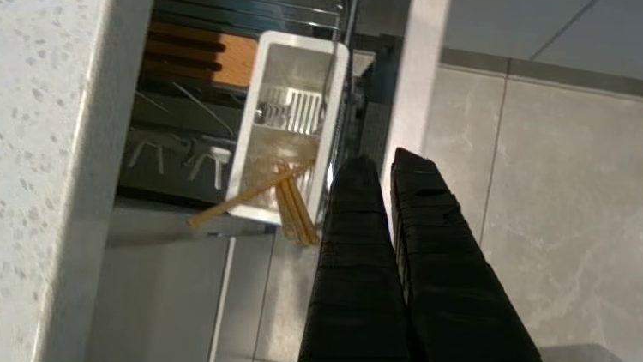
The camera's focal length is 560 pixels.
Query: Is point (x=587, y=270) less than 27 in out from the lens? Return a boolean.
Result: false
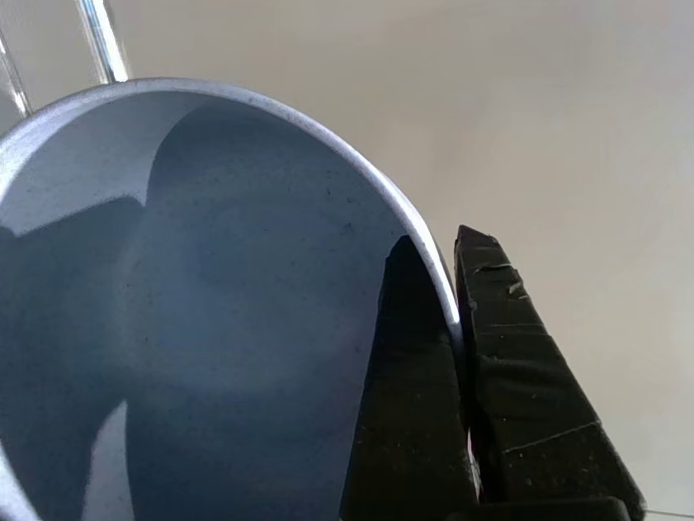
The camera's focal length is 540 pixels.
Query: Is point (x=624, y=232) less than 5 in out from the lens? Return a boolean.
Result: false
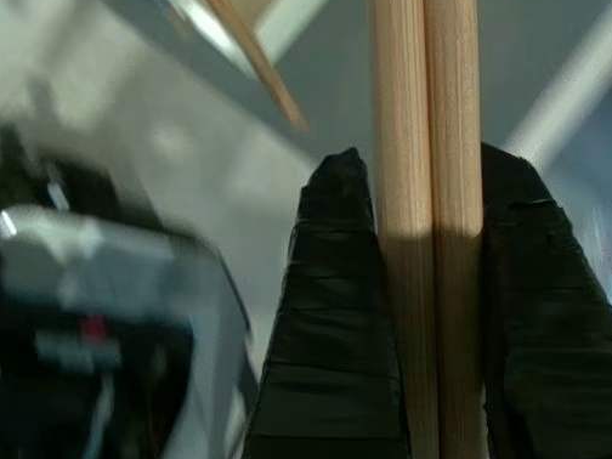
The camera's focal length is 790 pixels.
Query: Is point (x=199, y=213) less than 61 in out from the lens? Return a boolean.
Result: true
